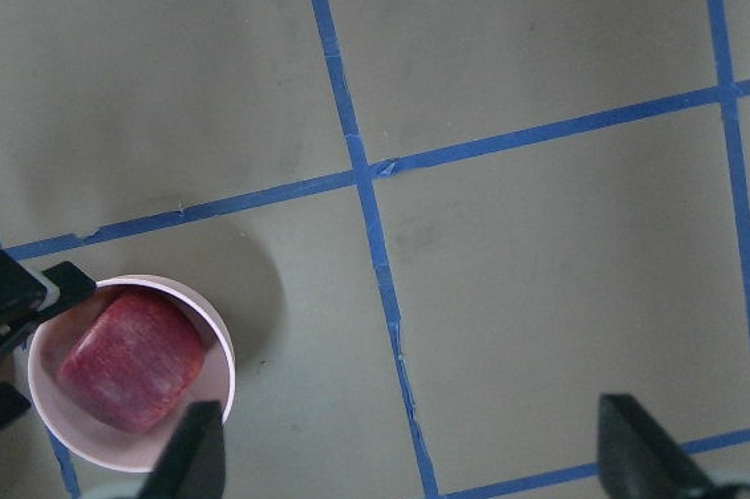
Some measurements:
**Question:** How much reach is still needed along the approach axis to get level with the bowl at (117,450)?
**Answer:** Estimated 7.6in.

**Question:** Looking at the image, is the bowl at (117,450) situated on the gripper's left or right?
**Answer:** For the bowl at (117,450), it's left.

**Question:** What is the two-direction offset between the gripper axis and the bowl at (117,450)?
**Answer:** It's 6.3in left and 4.7in down.

